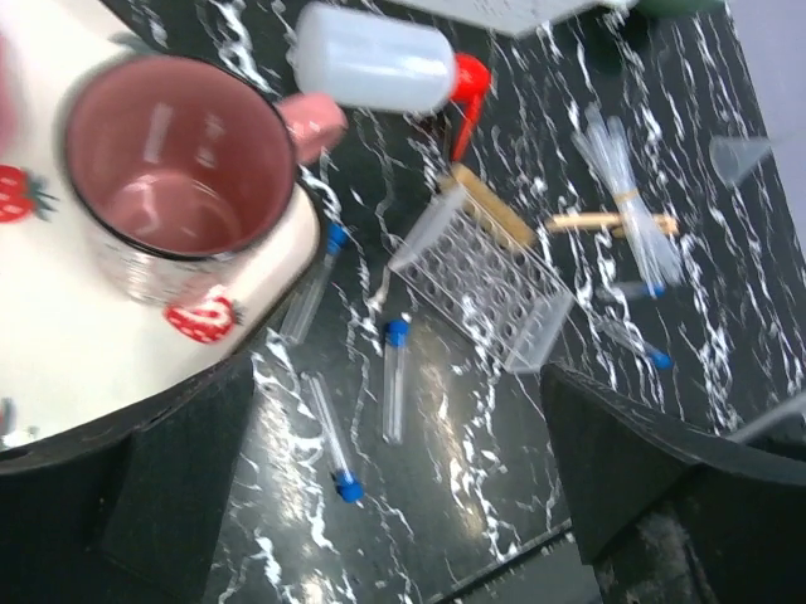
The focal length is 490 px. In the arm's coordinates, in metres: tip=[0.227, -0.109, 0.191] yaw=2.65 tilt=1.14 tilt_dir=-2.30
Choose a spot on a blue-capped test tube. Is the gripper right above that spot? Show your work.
Blue-capped test tube: at (398, 327)
Spot straight below the gripper: (266, 390)
Offset right in the picture: about 0.086 m
Offset up in the picture: about 0.046 m
Picture right, in the arm's axes = (cos(yaw), sin(yaw)) = (cos(2.65), sin(2.65)) = (-0.882, 0.472)
Picture up, in the arm's axes = (-sin(yaw), cos(yaw)) = (-0.472, -0.882)
Move = offset right * picture right + offset up * picture up = 0.086 * (-0.882, 0.472) + 0.046 * (-0.472, -0.882) = (-0.098, 0.000) m
Target = tip + move = (0.227, -0.109) + (-0.098, 0.000) = (0.129, -0.109) m
Distance to move = sqrt((-0.098)^2 + 0.000^2) = 0.098 m
Lined up (within 0.02 m)? 0.098 >= 0.02, so no
